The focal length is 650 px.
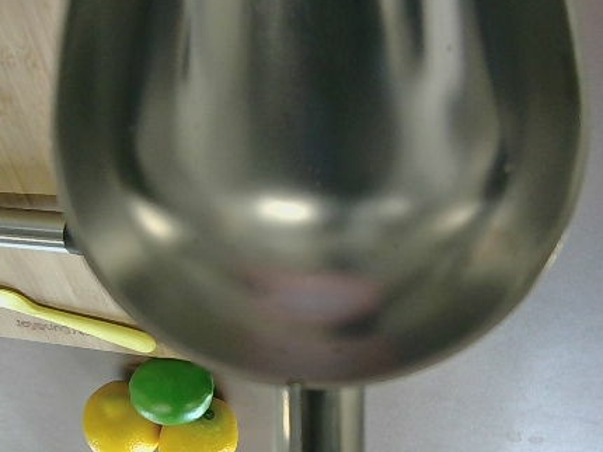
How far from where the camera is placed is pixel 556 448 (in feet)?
1.64

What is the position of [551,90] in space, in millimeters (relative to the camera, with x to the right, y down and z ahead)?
(52, -28, 141)

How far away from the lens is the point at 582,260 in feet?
1.19

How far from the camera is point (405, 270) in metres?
0.10

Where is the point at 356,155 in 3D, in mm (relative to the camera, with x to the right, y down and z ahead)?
(8, -10, 89)

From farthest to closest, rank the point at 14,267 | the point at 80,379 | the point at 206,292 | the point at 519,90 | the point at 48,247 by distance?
the point at 80,379, the point at 14,267, the point at 48,247, the point at 519,90, the point at 206,292

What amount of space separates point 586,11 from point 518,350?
0.23 metres

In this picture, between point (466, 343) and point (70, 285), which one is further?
point (70, 285)

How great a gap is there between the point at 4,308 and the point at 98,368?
0.10m

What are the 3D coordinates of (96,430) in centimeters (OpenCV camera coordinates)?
(-16.6, 16.5, 51.2)

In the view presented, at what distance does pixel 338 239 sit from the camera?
0.09 metres

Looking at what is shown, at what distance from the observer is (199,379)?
0.48 meters

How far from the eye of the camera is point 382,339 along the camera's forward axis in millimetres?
102

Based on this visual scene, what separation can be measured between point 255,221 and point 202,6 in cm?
3.3

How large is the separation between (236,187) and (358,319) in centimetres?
2.6

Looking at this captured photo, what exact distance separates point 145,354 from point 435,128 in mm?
439

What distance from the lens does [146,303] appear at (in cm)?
9.8

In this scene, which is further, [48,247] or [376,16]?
[48,247]

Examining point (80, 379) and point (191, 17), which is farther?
point (80, 379)

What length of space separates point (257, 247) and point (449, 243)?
31 mm

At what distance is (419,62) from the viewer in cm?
9.9

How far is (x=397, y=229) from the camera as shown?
0.09 meters

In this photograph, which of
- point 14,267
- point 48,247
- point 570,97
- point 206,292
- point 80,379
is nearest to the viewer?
point 206,292
